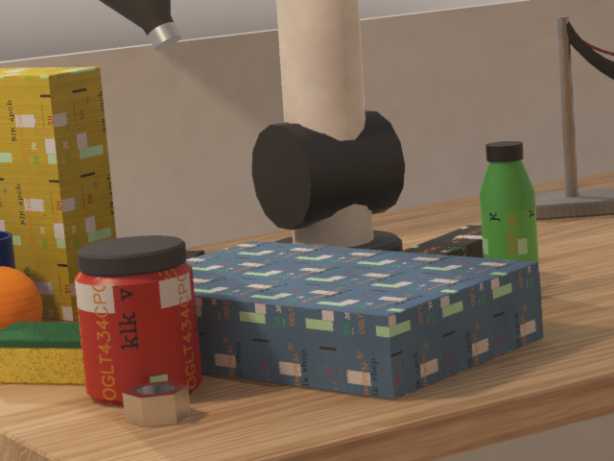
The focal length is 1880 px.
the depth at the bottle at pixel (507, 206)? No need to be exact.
The camera is 5 ft from the bottle at pixel (507, 206).

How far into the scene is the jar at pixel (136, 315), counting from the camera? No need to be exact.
The depth is 4 ft.

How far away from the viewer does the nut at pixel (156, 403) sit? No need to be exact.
It's 4 ft away.

